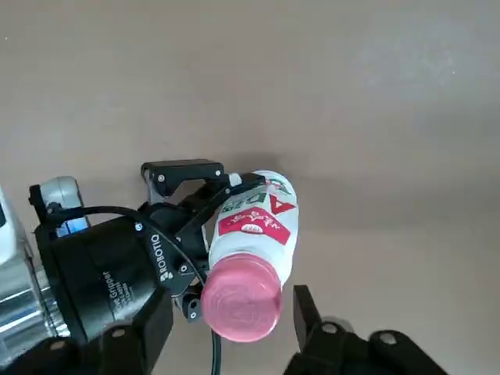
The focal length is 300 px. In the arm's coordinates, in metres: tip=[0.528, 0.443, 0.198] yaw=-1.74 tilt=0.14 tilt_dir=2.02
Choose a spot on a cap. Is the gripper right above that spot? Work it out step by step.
Cap: at (240, 298)
Spot straight below the gripper: (234, 294)
Offset right in the image: about 0.004 m
Offset up in the image: about 0.004 m
Image right, in the arm's axes = (cos(yaw), sin(yaw)) = (cos(-1.74), sin(-1.74)) = (-0.168, -0.986)
Image up, in the arm's axes = (-sin(yaw), cos(yaw)) = (0.986, -0.168)
Move = offset right * image right + offset up * image up = 0.004 * (-0.168, -0.986) + 0.004 * (0.986, -0.168) = (0.003, -0.005) m
Goal = tip + move = (0.528, 0.443) + (0.003, -0.005) = (0.531, 0.438) m
Length of the move = sqrt(0.003^2 + (-0.005)^2) = 0.006 m
Lined up (within 0.02 m)? 0.006 < 0.02, so yes
